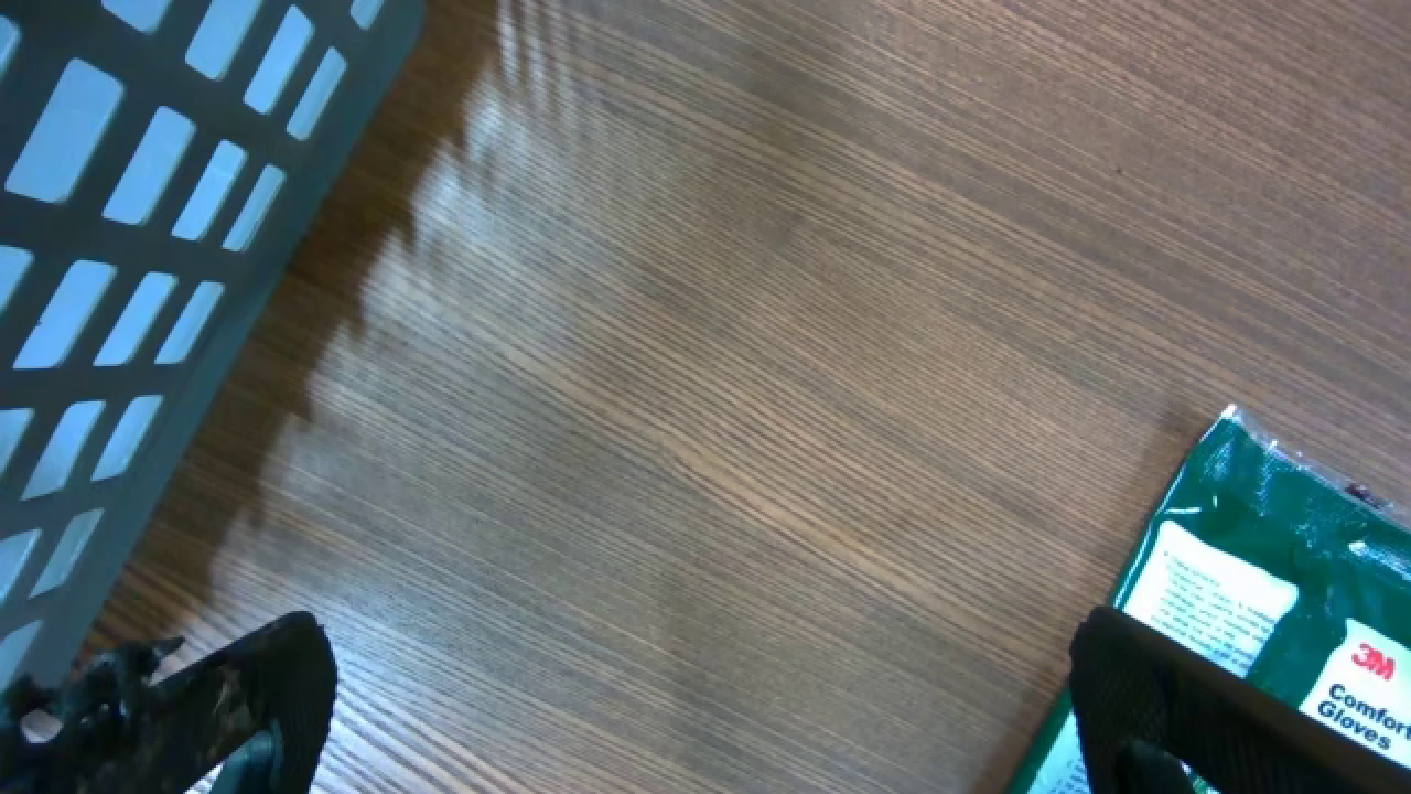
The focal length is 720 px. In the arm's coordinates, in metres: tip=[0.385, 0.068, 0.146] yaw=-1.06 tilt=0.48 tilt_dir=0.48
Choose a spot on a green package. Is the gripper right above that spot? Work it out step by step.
Green package: at (1266, 576)
Where the gripper would land: (696, 503)
Offset right in the image ≈ 0.203 m
Offset up in the image ≈ -0.024 m
Image right, in the arm's axes = (cos(yaw), sin(yaw)) = (cos(-1.06), sin(-1.06)) = (0.489, -0.872)
Image up, in the arm's axes = (-sin(yaw), cos(yaw)) = (0.872, 0.489)
Move = offset right × image right + offset up × image up = 0.203 × (0.489, -0.872) + (-0.024) × (0.872, 0.489) = (0.078, -0.189) m
Goal = tip + move = (0.385, 0.068) + (0.078, -0.189) = (0.463, -0.121) m
Distance to move = √(0.078² + (-0.189)²) = 0.204 m
Lined up (within 0.02 m)? 0.204 ≥ 0.02, so no
